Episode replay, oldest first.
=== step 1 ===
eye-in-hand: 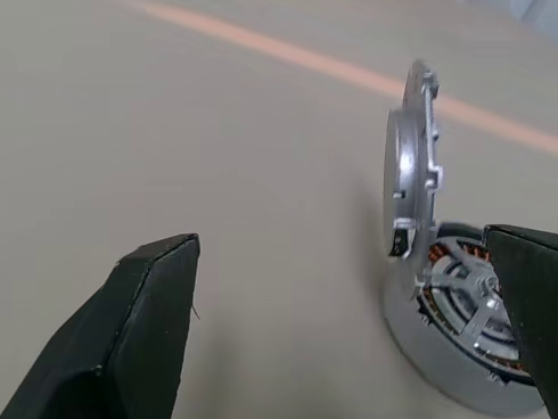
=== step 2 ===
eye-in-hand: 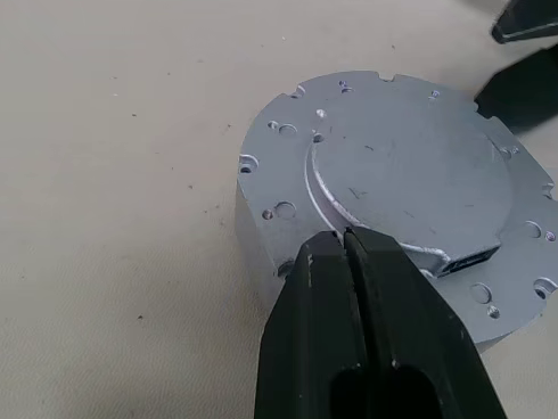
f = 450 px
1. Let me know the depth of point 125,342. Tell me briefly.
Around 11.8 cm.
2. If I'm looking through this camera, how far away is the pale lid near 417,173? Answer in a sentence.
The pale lid near 417,173 sits about 11.9 cm away.
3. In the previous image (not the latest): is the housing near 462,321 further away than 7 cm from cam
Yes.
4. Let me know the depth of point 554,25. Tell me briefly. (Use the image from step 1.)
Close to 89.9 cm.
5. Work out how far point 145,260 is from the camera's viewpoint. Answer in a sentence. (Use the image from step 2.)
It's roughly 13.0 cm from the lens.
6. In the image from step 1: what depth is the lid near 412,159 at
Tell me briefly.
14.6 cm or so.
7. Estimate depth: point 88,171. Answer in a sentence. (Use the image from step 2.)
Point 88,171 sits about 14.3 cm away.
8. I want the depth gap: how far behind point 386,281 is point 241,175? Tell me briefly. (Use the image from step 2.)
About 4.3 cm.
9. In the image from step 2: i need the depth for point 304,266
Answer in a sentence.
It's about 8.1 cm away.
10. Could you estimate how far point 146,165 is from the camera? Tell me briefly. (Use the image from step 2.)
Roughly 14.8 cm.
